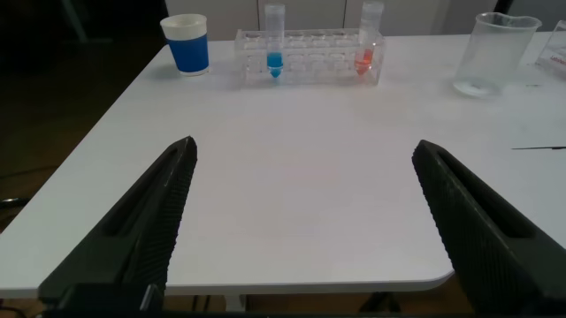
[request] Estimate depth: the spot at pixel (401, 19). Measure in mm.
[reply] Its depth is about 1138mm.
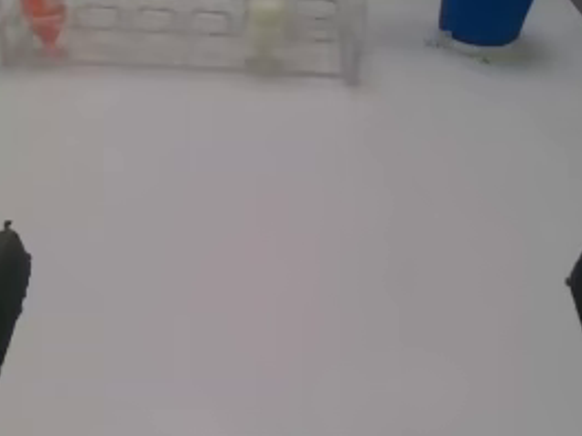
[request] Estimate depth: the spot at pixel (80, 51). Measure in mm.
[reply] Its depth is about 492mm.
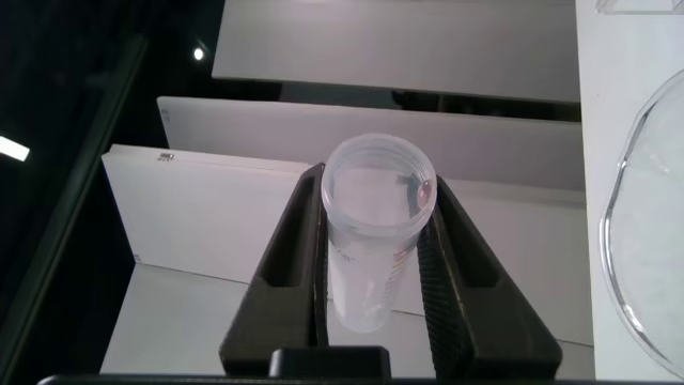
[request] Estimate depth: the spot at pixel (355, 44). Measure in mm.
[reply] Its depth is about 1462mm.
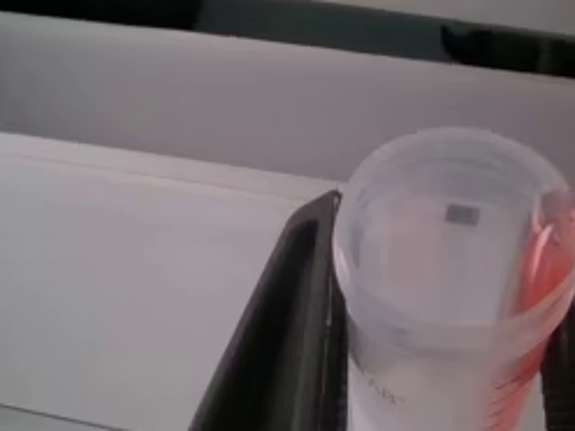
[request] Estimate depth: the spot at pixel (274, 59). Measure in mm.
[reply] Its depth is about 1089mm.
